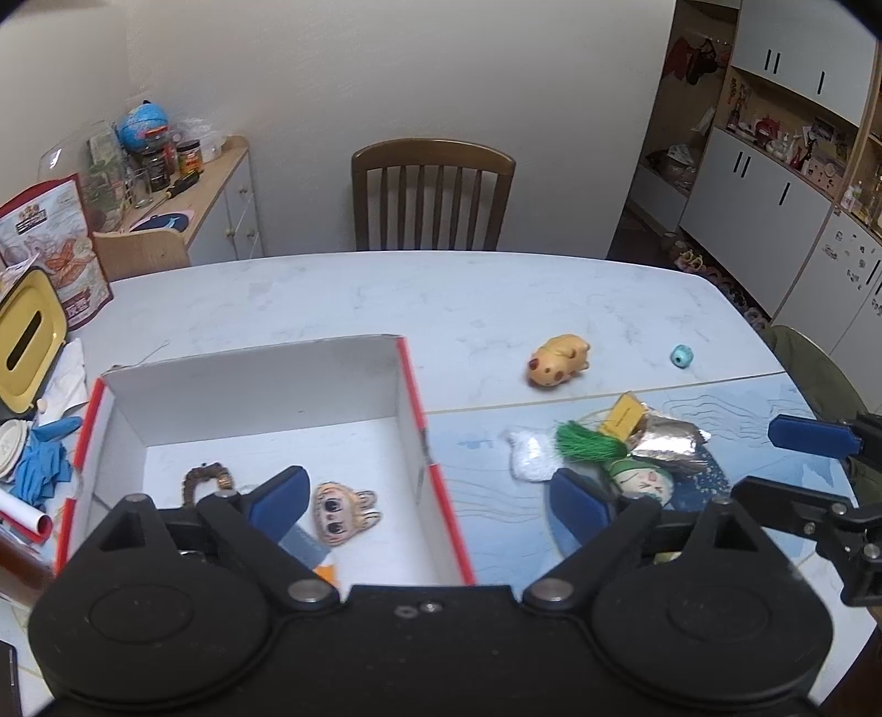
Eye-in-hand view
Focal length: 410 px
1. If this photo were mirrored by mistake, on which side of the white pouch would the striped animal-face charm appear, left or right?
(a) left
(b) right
b
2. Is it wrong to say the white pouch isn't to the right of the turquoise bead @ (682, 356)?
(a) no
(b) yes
a
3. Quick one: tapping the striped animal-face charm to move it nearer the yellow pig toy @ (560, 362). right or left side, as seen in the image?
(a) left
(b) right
a
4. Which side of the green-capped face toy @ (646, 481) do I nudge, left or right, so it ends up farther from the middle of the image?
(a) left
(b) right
a
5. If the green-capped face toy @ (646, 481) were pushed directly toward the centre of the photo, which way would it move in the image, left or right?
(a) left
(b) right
a
